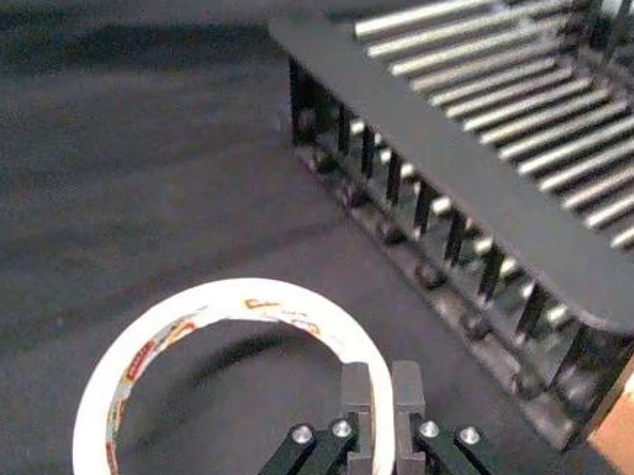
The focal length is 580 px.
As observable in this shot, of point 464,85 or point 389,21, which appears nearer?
point 389,21

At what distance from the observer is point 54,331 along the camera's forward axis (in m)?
0.26

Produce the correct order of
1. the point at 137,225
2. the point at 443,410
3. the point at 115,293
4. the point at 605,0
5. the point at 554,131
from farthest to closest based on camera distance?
the point at 605,0, the point at 554,131, the point at 137,225, the point at 115,293, the point at 443,410

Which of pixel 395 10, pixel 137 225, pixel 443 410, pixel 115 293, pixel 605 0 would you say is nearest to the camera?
pixel 443 410

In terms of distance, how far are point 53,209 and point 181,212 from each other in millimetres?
70

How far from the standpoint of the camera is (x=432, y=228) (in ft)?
0.89

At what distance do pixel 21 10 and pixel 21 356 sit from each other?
14.99 inches

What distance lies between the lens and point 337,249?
0.958 feet

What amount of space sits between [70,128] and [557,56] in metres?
0.34

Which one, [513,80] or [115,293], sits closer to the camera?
[115,293]

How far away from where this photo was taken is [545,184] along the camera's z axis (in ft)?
1.01

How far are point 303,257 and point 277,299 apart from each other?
0.10 metres

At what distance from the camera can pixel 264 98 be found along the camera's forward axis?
1.299 feet

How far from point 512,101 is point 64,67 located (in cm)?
32.7

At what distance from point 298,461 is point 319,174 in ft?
0.66

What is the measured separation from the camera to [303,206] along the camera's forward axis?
0.32 meters

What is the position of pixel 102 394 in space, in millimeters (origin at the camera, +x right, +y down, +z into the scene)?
(-63, 46, 177)

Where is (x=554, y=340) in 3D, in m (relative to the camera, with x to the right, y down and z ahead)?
(0.097, 0.042, 0.231)

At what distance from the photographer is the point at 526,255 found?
17.0 cm

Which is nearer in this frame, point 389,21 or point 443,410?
point 443,410

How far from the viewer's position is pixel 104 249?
0.976ft

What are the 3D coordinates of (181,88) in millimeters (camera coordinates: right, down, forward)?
(-96, -106, 409)

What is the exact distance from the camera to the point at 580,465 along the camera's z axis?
209mm
